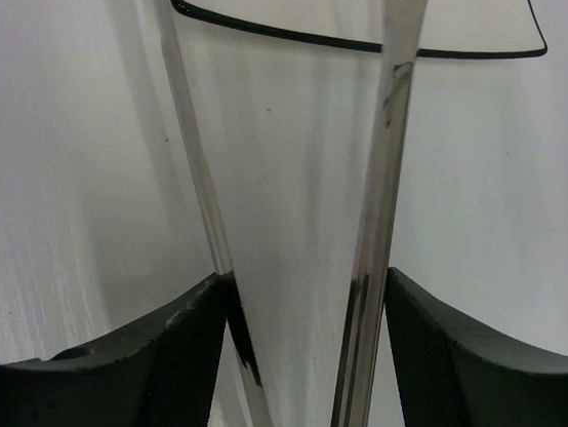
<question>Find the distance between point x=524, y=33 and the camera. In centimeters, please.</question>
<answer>about 24.9 centimeters</answer>
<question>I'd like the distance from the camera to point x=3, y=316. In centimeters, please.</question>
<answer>about 12.9 centimeters</answer>
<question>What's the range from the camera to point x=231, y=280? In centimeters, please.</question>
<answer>about 16.1 centimeters</answer>
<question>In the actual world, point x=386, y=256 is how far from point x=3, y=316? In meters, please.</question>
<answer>about 0.153 meters</answer>
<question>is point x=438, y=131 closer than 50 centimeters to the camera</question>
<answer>yes</answer>
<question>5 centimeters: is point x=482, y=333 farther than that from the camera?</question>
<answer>yes</answer>
